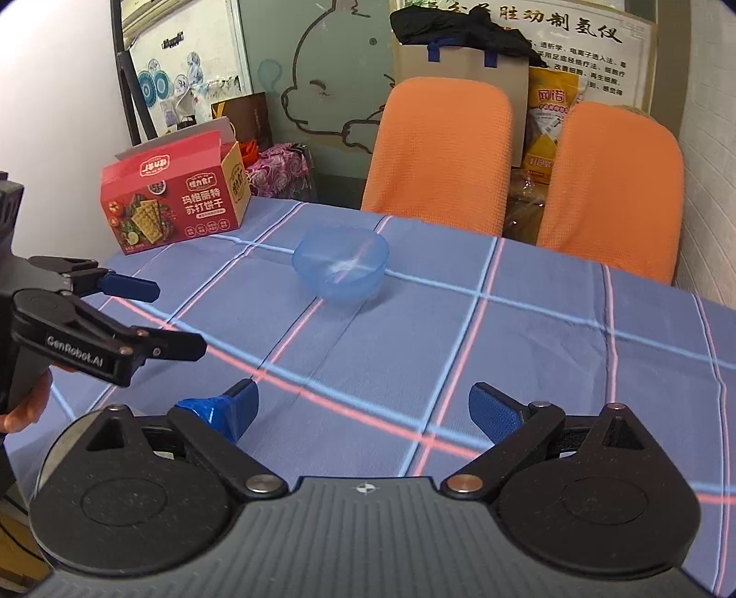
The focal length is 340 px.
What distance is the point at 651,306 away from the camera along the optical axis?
0.307 meters

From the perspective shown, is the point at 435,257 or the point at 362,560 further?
the point at 435,257

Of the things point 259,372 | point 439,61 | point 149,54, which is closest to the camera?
point 259,372

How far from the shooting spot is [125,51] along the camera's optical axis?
0.424 meters

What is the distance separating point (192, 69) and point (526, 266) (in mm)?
2125

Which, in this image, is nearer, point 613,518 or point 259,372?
point 613,518

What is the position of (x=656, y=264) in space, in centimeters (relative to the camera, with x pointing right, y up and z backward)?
(71.9, 8.7, -62.6)

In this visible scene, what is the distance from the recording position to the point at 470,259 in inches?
15.52

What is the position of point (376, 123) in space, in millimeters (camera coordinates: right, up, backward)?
(39, 762, -1357)

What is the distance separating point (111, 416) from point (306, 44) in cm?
163.6

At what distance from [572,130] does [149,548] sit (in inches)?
34.92

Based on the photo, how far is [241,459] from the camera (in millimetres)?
62

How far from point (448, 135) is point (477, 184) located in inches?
5.45

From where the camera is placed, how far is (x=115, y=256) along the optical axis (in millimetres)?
489

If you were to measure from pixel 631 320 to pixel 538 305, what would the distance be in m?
0.118

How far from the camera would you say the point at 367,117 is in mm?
1347

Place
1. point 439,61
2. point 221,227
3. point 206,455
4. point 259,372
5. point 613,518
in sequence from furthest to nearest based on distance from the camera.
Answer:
point 439,61 → point 221,227 → point 259,372 → point 206,455 → point 613,518

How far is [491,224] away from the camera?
2.486 feet

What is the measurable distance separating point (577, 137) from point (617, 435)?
0.805 meters

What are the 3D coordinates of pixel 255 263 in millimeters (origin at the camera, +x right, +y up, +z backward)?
(-143, 46, -423)

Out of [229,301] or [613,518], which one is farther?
[229,301]

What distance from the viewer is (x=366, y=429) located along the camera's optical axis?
0.828 ft

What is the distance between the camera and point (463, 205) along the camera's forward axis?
0.791 m
